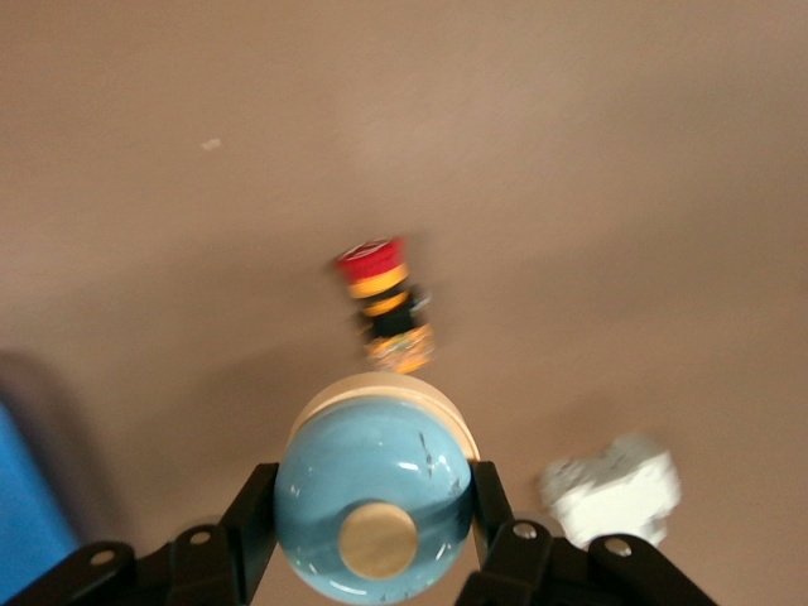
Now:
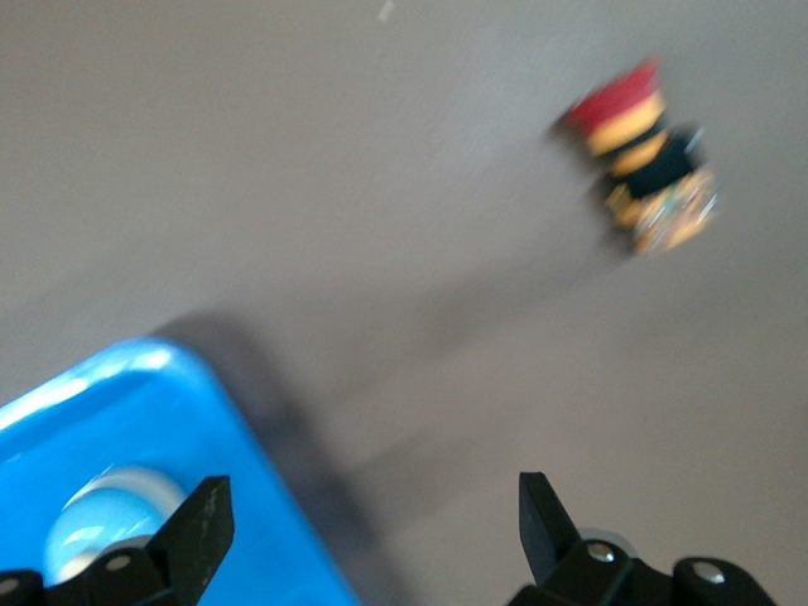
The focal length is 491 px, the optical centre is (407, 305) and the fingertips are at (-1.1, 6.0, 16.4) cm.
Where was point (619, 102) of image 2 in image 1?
[371, 267]
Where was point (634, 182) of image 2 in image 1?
[376, 323]
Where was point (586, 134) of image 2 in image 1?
[347, 282]
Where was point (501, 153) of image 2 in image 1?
[285, 277]
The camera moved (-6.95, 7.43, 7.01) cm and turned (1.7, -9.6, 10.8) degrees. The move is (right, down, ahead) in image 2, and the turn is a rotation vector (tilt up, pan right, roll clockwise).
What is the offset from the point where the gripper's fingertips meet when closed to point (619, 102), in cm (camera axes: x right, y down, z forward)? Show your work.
Match in image 1: (371, 267)
Lens distortion: small
Without the rotation = (371, 267) rotated by (-1.7, 9.6, -10.8) degrees = (448, 281)
Disparity in y = 281 - 102 = 179 px
Pixels from centre = 281 - 305 = -24 px
Depth = (focal length * move down - pixels from centre * move ahead) / disparity = (491 * 7.43 - (-24) * 7.01) / 179 = (3648.13 - (-168.24)) / 179 = 3816.37 / 179 = 21.3 cm
Right of the camera = (x - centre x) * depth / focal length = (619 - 407) * 21.3 / 491 = 9.2 cm
Down from the camera = (y - centre y) * depth / focal length = (102 - 305) * 21.3 / 491 = -8.8 cm
From the fingertips = (right, down, depth) - fingertips = (9.2, -8.8, 21.3) - (-1.1, 6.0, 16.4) = (10.3, -14.8, 4.9) cm
Between the fingers? no
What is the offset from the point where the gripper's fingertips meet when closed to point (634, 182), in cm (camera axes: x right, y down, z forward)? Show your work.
Match in image 1: (376, 323)
Lens distortion: small
Without the rotation = (376, 323) rotated by (-1.7, 9.6, -10.8) degrees = (463, 335)
Disparity in x = 463 - 634 = -171 px
Pixels from centre = 463 - 407 = 56 px
Depth = (focal length * move right - pixels from centre * move ahead) / disparity = (491 * (-6.95) - 56 * 7.01) / (-171) = (-3412.45 - 392.56) / (-171) = -3805.01 / (-171) = 22.3 cm
Right of the camera = (x - centre x) * depth / focal length = (634 - 407) * 22.3 / 491 = 10.3 cm
Down from the camera = (y - centre y) * depth / focal length = (182 - 305) * 22.3 / 491 = -5.6 cm
From the fingertips = (right, down, depth) - fingertips = (10.3, -5.6, 22.3) - (-1.1, 6.0, 16.4) = (11.4, -11.6, 5.9) cm
Between the fingers? no
